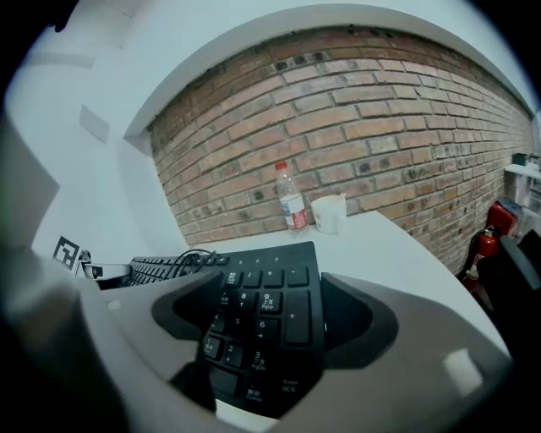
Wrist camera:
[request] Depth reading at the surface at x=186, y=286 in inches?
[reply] The camera is 2.6 in from the surface at x=186, y=286.
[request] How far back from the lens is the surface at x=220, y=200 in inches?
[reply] 19.1 in from the camera.
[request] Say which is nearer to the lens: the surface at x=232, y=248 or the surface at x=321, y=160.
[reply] Going with the surface at x=321, y=160.
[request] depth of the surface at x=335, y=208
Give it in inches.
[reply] 12.1 in or so.
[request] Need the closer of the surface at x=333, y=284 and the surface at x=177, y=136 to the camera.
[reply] The surface at x=333, y=284 is closest.
